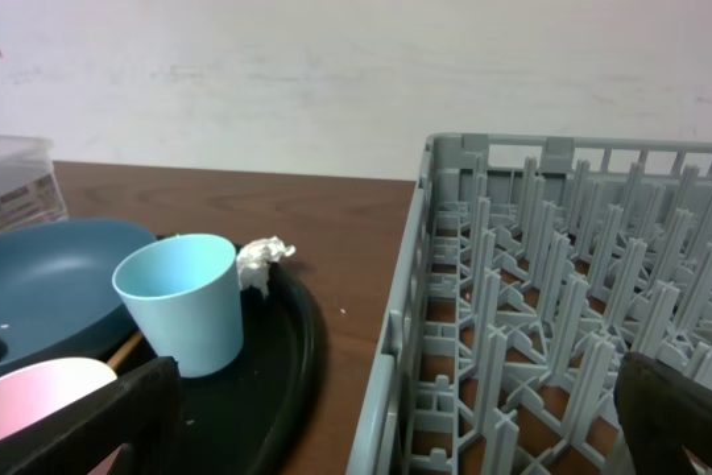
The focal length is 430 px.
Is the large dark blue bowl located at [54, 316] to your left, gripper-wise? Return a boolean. True
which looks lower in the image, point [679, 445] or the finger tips Point [679, 445].
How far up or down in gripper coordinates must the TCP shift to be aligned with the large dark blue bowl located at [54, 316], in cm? Down 14 cm.
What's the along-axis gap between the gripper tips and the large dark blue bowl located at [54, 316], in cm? 23 cm.
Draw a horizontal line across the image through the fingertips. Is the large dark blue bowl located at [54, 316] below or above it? Above.
